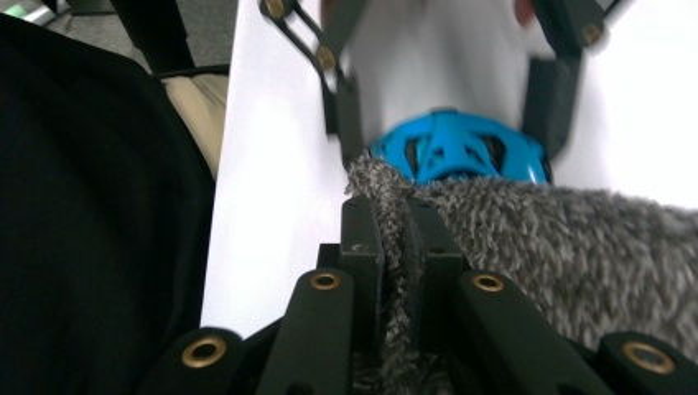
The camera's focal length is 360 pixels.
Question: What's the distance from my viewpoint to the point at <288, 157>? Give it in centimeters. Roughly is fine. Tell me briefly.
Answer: The estimated depth of the point at <288, 157> from the camera is 16 centimeters.

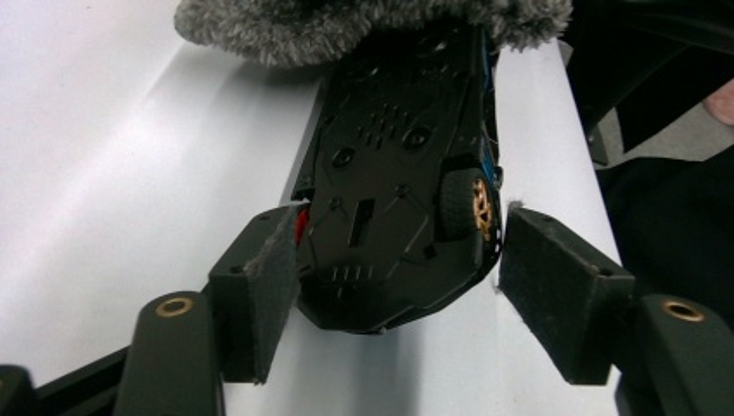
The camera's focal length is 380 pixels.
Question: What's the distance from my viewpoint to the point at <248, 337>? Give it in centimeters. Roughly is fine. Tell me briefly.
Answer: The estimated depth of the point at <248, 337> from the camera is 7 centimeters.

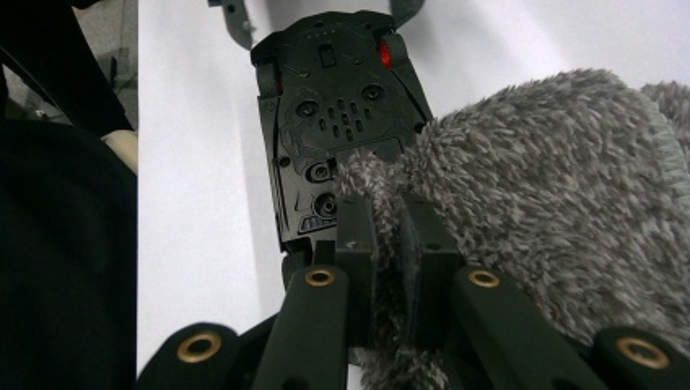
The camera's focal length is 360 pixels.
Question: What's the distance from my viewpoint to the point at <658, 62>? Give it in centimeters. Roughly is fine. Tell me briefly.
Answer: The estimated depth of the point at <658, 62> from the camera is 18 centimeters.

